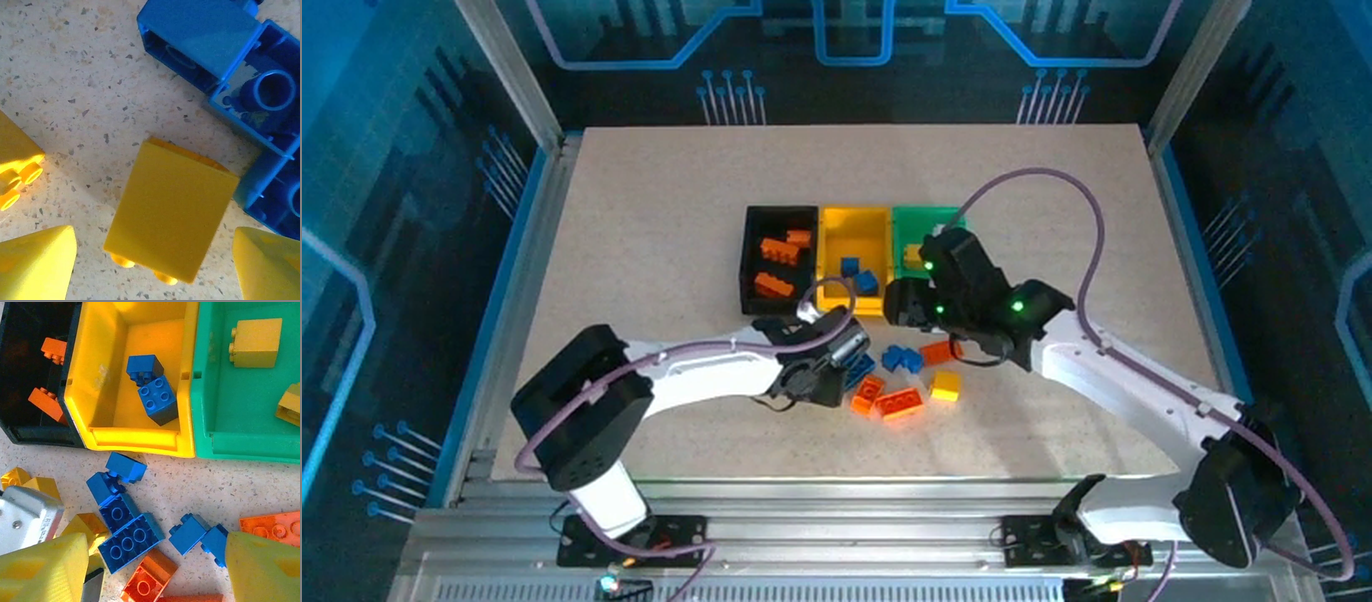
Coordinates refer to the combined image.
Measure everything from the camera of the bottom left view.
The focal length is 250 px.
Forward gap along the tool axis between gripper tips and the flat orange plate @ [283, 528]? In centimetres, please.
9.4
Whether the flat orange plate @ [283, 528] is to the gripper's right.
yes
